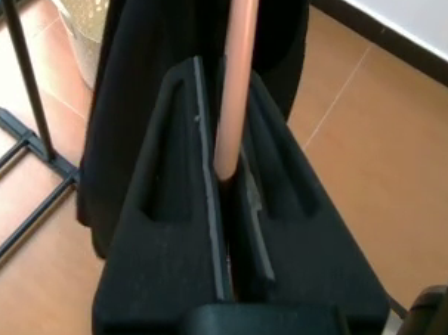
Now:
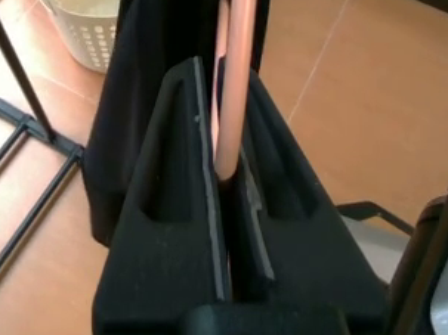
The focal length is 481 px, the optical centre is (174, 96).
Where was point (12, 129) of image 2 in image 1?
[13, 142]
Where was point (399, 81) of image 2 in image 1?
[400, 152]
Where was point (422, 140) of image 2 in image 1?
[415, 214]
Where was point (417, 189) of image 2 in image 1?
[405, 263]
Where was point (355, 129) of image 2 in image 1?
[351, 192]
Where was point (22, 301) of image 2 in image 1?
out of view
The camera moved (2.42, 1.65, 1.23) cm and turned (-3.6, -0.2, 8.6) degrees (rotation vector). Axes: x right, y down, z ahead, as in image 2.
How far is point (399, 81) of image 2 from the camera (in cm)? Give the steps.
Match in image 1: (400, 152)
Lens distortion: small
Without the rotation = (400, 152) rotated by (3.6, 0.2, -8.6) degrees = (405, 87)
Parallax in x = 405 - 399 = 6 px, too small to triangulate
Estimated depth ≈ 137.8 cm
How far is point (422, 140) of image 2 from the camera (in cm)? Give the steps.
Match in image 1: (415, 214)
Lens distortion: small
Without the rotation = (415, 214) rotated by (3.6, 0.2, -8.6) degrees = (427, 146)
Parallax in y = 146 - 140 = 6 px, too small to triangulate
Estimated depth ≈ 129.4 cm
